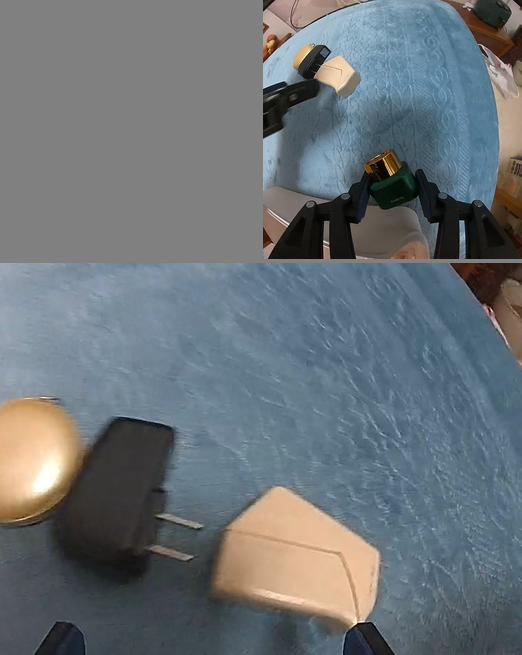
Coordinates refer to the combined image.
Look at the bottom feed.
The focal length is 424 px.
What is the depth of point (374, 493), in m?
0.178
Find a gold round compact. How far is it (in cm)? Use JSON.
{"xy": [21, 461], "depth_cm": 15.2}
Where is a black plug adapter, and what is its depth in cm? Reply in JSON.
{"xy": [120, 500], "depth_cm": 14.5}
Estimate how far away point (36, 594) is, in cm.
15.5
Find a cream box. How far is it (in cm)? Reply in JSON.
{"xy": [295, 562], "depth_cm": 14.4}
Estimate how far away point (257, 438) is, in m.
0.179
